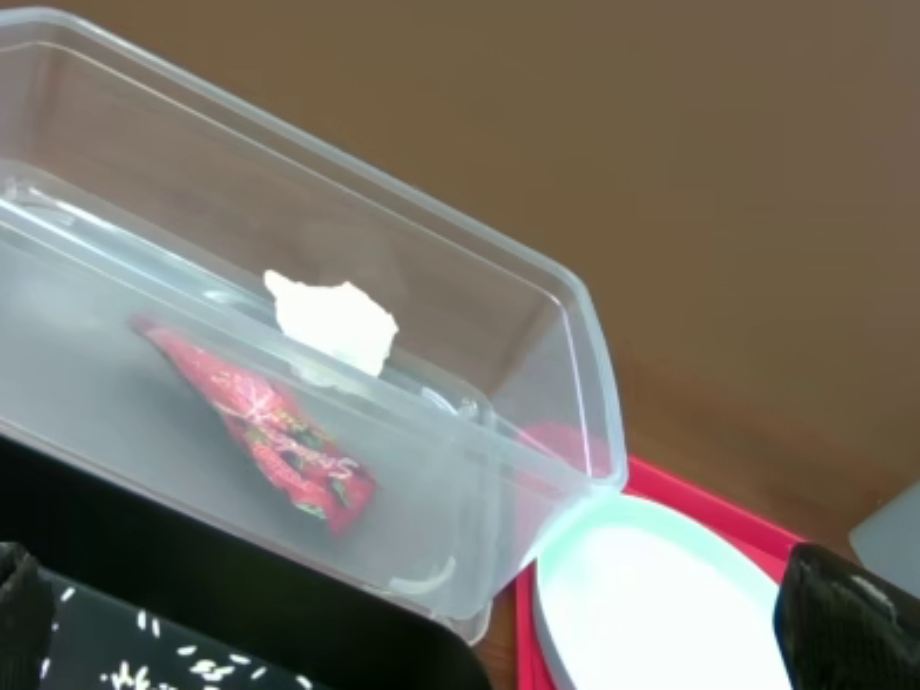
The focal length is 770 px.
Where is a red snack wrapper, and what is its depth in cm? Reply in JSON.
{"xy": [322, 477], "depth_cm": 28.2}
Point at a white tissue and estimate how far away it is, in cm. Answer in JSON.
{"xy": [332, 320], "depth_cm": 37.7}
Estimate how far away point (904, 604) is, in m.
0.07
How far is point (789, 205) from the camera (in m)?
0.60
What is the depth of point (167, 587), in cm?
25.7
